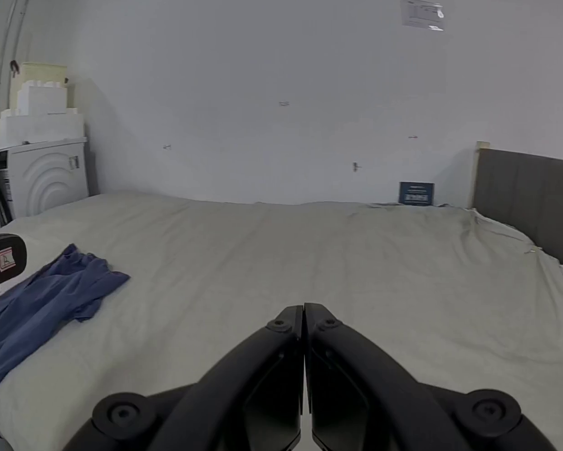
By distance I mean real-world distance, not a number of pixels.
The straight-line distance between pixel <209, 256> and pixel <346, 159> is 77.5 centimeters.
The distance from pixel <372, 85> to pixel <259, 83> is 52.8 centimeters.
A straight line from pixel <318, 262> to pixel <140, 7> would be 172.0 centimeters long.
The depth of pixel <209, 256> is 65.9 centimeters.
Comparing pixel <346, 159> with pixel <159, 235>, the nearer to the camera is pixel <159, 235>.
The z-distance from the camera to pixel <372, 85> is 99.4 centimeters.
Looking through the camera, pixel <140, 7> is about 102.3 centimeters away.
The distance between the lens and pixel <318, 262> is 62.9 centimeters.
